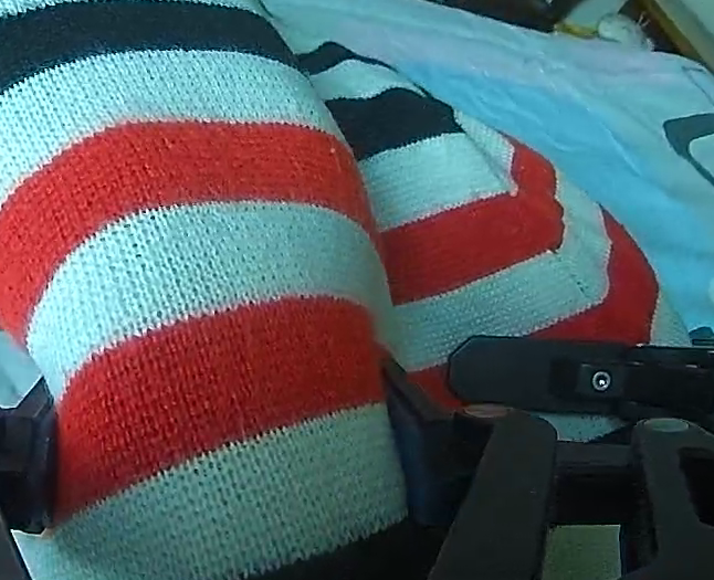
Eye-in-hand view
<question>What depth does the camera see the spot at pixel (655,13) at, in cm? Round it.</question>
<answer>Close to 198 cm.</answer>
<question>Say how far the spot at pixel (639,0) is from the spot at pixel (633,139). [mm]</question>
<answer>Looks like 1695 mm.</answer>
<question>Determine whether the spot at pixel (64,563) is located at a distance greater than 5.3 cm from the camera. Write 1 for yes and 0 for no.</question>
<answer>1</answer>
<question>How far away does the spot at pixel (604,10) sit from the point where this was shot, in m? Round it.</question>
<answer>About 2.32 m from the camera.</answer>
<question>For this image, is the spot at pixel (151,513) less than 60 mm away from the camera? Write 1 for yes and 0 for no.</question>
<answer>0</answer>
